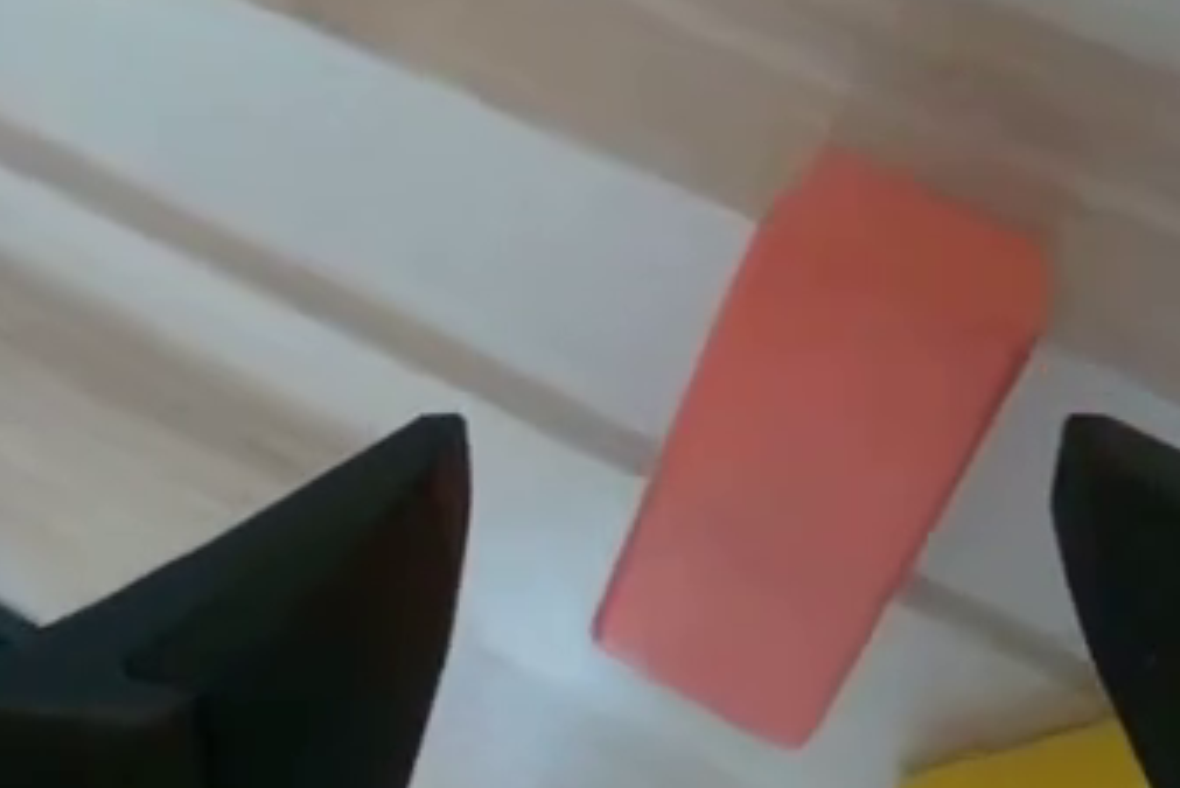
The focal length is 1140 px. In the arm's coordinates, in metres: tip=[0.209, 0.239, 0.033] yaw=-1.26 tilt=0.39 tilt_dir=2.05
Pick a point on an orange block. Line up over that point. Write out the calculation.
Orange block: pixel (877, 330)
Going straight down, the gripper lands at: (803, 410)
Error right in the picture ≈ 0.006 m
Error up in the picture ≈ 0.010 m
Picture right, in the arm's axes = (cos(yaw), sin(yaw)) = (cos(-1.26), sin(-1.26)) = (0.306, -0.952)
Picture up, in the arm's axes = (-sin(yaw), cos(yaw)) = (0.952, 0.306)
Move = error right * picture right + error up * picture up = 0.006 * (0.306, -0.952) + 0.010 * (0.952, 0.306) = (0.011, -0.003) m
New position = tip + move = (0.209, 0.239) + (0.011, -0.003) = (0.220, 0.236) m
Distance to move = sqrt(0.011^2 + (-0.003)^2) = 0.011 m
Lined up before the move (within 0.02 m)? 0.011 < 0.02, so yes
